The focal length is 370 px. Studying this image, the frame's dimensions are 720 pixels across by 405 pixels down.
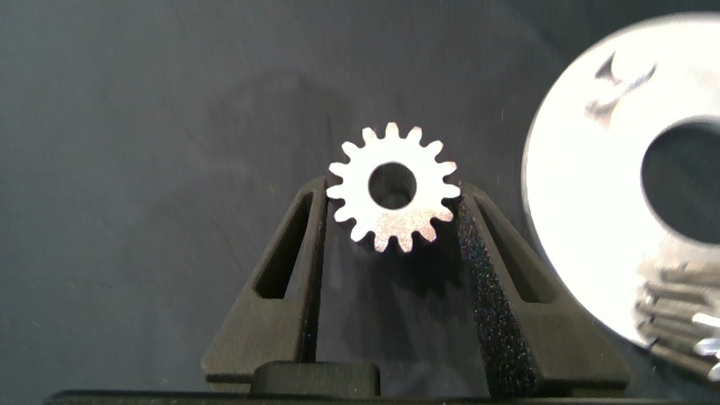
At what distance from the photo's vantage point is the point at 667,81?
148mm

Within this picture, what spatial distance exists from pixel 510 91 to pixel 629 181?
6.0 centimetres

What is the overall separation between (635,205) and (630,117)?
0.036 meters

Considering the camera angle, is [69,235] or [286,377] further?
[69,235]

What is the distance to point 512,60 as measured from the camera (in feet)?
0.531

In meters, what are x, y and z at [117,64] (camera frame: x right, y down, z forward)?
(-0.118, -0.067, 0.177)

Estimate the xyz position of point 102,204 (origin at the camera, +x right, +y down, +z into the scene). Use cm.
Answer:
(-11.9, 0.1, 16.7)

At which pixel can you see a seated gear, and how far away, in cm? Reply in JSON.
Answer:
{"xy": [675, 321], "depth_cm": 12.4}

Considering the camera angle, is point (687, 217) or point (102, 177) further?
point (102, 177)

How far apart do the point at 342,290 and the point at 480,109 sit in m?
0.099

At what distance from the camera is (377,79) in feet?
0.542

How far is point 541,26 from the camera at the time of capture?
163mm

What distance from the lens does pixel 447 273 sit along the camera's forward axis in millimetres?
151

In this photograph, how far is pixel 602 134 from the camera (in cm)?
14.8

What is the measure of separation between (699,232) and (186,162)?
0.719 feet

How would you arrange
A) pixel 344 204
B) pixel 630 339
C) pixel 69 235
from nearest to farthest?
1. pixel 344 204
2. pixel 630 339
3. pixel 69 235

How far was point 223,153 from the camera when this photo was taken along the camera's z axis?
0.166 meters

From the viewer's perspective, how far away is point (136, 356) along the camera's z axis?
0.156 m
